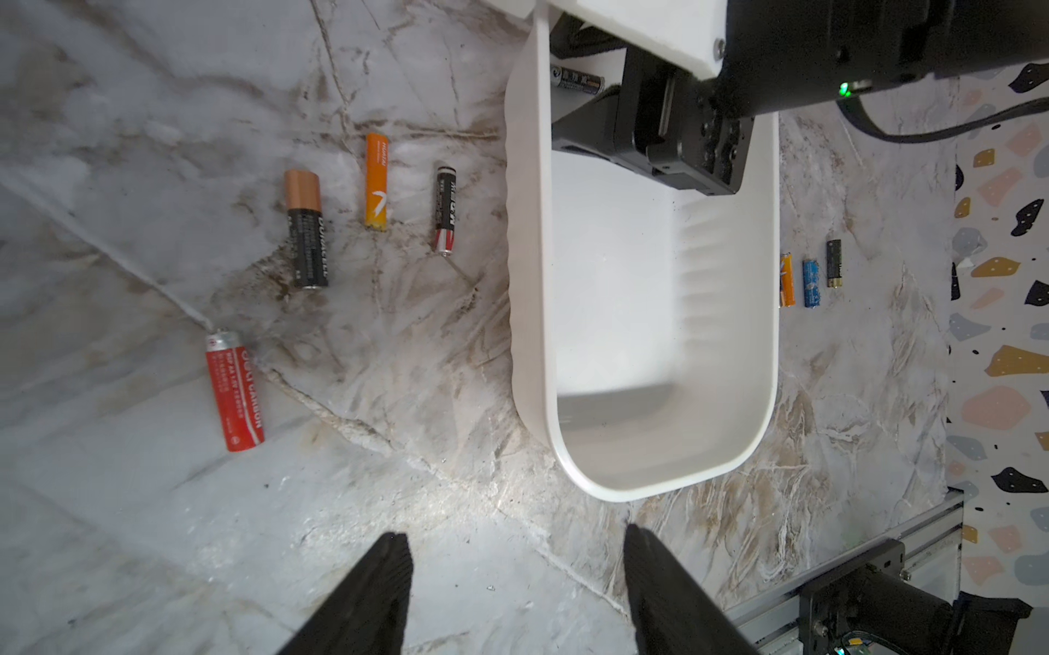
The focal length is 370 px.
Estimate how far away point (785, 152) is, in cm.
33.7
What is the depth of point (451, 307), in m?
0.205
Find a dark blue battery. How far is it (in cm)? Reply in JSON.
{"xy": [810, 269], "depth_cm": 34.3}
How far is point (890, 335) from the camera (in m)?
0.435
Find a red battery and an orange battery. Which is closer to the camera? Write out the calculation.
Red battery: at (227, 356), depth ≈ 15.4 cm
Orange battery: at (377, 142), depth ≈ 17.8 cm
Comparison: 15.4 < 17.8
Answer: red battery
